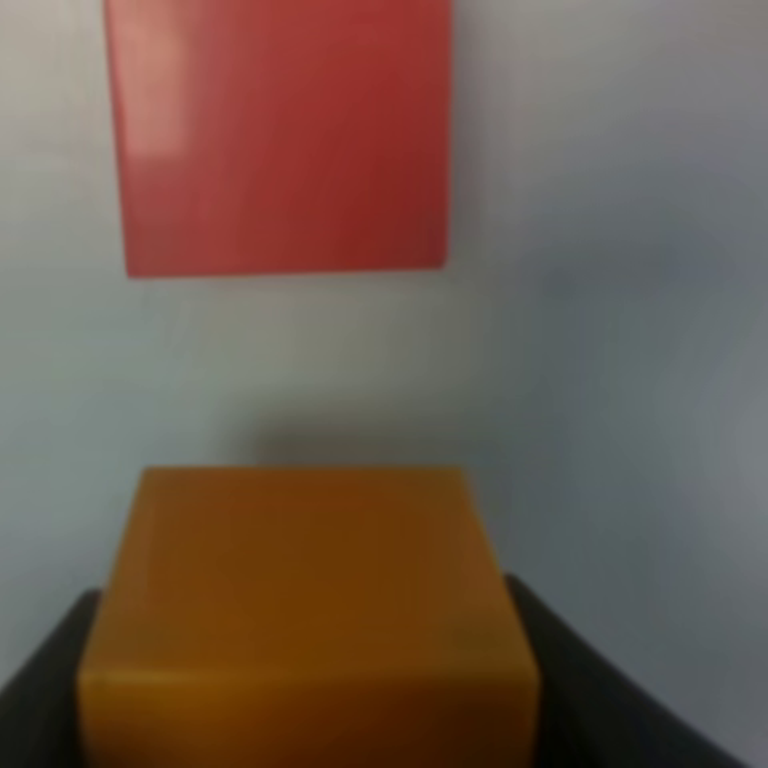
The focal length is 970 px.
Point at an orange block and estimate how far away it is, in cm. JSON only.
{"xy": [296, 616], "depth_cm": 10.8}
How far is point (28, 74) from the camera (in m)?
0.160
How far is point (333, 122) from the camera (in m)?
0.123
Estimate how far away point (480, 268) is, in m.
0.168
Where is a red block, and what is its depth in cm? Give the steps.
Pixel: (282, 124)
Edge pixels: (117, 138), (448, 138)
Size in pixels = 448 − 117 = 331 px
Physical size ≈ 4.2 cm
Depth = focal length × physical size / size in pixels = 970 × 4.2 / 331 = 12.3 cm
